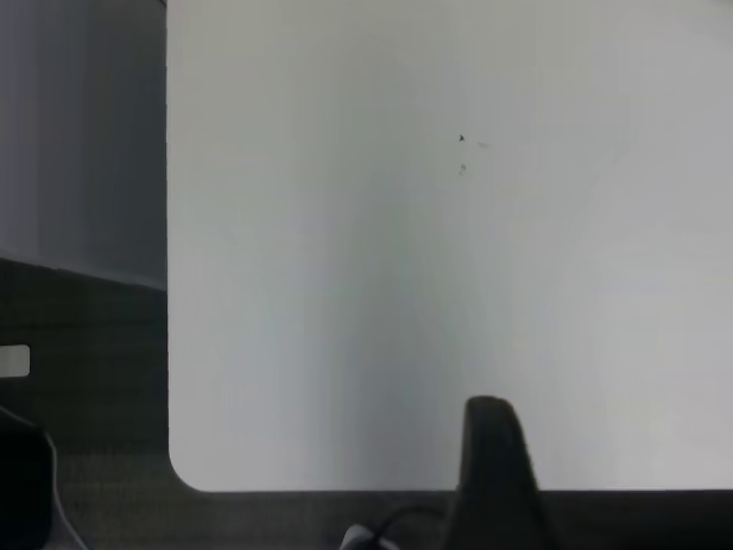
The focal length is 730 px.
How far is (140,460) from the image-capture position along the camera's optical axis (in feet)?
4.433

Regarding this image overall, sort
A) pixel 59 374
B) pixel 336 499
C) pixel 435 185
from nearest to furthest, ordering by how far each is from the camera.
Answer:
pixel 435 185
pixel 336 499
pixel 59 374

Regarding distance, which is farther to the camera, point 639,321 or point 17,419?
point 17,419

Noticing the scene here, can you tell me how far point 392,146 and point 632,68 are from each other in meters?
0.165

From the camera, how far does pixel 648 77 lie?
0.480 meters

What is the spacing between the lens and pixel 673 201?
18.37 inches

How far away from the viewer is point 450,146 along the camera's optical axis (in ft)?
1.643

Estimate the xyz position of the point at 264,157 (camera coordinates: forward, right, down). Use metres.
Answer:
(0.528, -0.074, -0.085)

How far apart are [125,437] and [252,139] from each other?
991 mm

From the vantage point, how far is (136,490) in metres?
1.347

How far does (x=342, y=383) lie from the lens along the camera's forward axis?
49.7 centimetres

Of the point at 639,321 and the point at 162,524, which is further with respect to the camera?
the point at 162,524

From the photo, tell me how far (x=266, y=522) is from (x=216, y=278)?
0.896 metres

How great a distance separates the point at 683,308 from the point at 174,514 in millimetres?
1114

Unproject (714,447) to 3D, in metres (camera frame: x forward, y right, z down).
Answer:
(0.444, 0.211, 0.105)

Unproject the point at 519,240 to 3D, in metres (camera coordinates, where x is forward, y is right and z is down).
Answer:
(0.483, 0.102, -0.023)

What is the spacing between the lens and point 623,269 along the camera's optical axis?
467 mm

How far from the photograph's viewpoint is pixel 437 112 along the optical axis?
19.91 inches

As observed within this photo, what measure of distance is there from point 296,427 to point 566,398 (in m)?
0.181

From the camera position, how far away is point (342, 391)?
1.628 ft

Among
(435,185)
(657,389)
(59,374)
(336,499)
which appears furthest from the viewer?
(59,374)

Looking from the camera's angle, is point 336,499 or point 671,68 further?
point 336,499

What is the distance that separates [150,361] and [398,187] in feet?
3.244
